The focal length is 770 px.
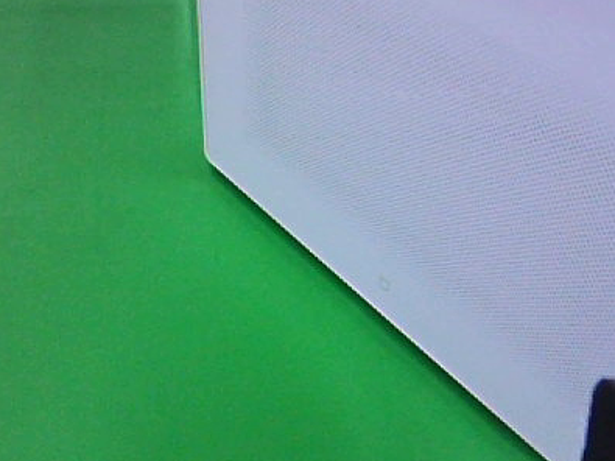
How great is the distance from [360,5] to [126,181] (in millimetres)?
240

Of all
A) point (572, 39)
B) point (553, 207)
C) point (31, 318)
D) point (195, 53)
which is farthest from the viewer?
point (195, 53)

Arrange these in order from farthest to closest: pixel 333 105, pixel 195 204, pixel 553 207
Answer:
pixel 195 204 > pixel 333 105 > pixel 553 207

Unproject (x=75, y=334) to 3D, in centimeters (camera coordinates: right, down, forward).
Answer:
(-13.1, 5.9, 43.0)

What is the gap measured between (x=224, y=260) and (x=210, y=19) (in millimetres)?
143

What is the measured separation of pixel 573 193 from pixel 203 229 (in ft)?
0.839

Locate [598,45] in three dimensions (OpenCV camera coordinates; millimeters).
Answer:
(95, -60, 257)

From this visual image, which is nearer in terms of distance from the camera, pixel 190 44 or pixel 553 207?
pixel 553 207

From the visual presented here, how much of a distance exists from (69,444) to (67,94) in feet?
0.947

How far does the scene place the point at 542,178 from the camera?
11.89 inches

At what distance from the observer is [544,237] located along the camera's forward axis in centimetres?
31.6

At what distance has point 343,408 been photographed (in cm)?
40.6

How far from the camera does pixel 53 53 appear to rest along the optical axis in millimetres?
606

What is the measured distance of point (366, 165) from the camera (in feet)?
1.260

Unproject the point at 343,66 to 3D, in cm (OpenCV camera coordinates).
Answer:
(1.7, -7.7, 36.1)

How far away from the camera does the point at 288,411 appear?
403 millimetres

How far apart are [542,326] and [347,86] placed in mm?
141

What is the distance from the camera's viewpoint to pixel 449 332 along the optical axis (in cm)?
39.9

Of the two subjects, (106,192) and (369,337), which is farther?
(106,192)

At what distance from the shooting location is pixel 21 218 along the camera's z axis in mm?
488

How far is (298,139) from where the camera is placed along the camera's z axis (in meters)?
0.419

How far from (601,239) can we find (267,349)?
200mm
